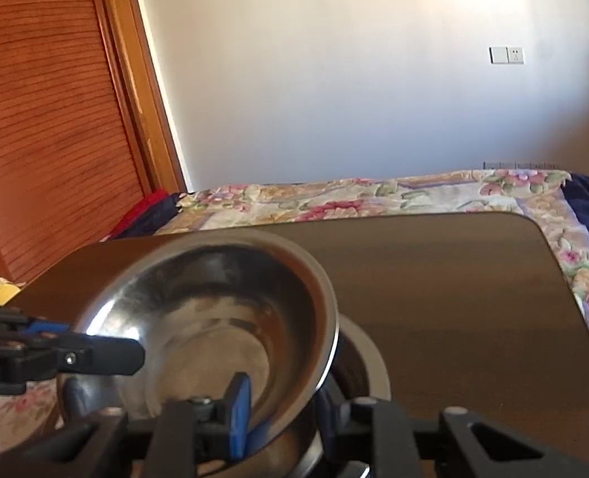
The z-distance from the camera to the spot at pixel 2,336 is 13.3 centimetres.
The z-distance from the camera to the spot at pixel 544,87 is 170.6 centimetres.
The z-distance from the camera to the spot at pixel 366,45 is 193.6 centimetres.
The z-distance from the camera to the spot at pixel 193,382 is 17.3 centimetres.
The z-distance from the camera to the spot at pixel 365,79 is 201.2 centimetres.
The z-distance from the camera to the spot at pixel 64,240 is 111.6 centimetres.
